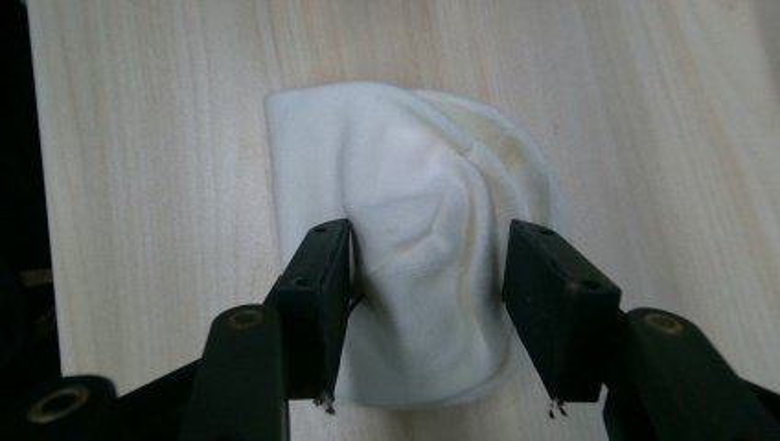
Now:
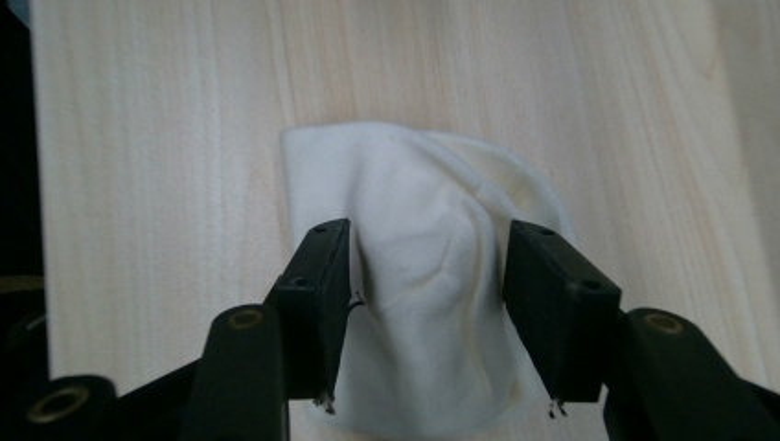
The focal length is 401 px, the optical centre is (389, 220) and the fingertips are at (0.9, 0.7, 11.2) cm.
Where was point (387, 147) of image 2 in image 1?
[374, 108]
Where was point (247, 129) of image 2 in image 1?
[235, 100]
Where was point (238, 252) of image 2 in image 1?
[231, 228]
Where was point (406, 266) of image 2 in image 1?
[394, 227]
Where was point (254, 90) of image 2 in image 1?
[241, 61]
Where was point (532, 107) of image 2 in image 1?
[531, 57]
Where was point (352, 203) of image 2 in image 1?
[339, 167]
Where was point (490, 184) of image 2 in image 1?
[481, 146]
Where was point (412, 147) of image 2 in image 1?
[401, 108]
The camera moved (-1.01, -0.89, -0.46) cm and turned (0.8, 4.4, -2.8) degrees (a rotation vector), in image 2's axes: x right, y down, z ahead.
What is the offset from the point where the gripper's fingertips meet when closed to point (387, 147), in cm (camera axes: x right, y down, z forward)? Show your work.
In image 1: (374, 108)
Lens distortion: small
Corrected for the turn = (374, 108) rotated by (-0.8, -4.4, 2.8) degrees = (349, 112)
Disparity in x = 349 - 387 = -38 px
Pixels from centre = 349 - 389 = -40 px
Depth = (focal length * move right - pixels from centre * move ahead) / disparity = (401 * (-1.01) - (-40) * (-0.46)) / (-38) = (-405.01 - 18.4) / (-38) = -423.41 / (-38) = 11.1 cm
Right of the camera = (x - centre x) * depth / focal length = (387 - 389) * 11.1 / 401 = -0.1 cm
Down from the camera = (y - centre y) * depth / focal length = (147 - 220) * 11.1 / 401 = -2.0 cm
Offset = (right, down, depth) - fingertips = (-0.1, -2.0, 11.1) - (0.9, 0.7, 11.2) = (-1.0, -2.7, -0.1) cm
Between the fingers? no
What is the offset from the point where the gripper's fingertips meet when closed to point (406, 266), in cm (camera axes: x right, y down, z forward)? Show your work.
In image 1: (394, 227)
Lens distortion: small
Corrected for the turn = (394, 227) rotated by (-0.8, -4.4, 2.8) degrees = (363, 232)
Disparity in x = 363 - 406 = -43 px
Pixels from centre = 363 - 389 = -26 px
Depth = (focal length * move right - pixels from centre * move ahead) / disparity = (401 * (-1.01) - (-26) * (-0.46)) / (-43) = (-405.01 - 11.96) / (-43) = -416.97 / (-43) = 9.7 cm
Right of the camera = (x - centre x) * depth / focal length = (406 - 389) * 9.7 / 401 = 0.4 cm
Down from the camera = (y - centre y) * depth / focal length = (266 - 220) * 9.7 / 401 = 1.1 cm
Offset = (right, down, depth) - fingertips = (0.4, 1.1, 9.7) - (0.9, 0.7, 11.2) = (-0.5, 0.4, -1.5) cm
Between the fingers? yes
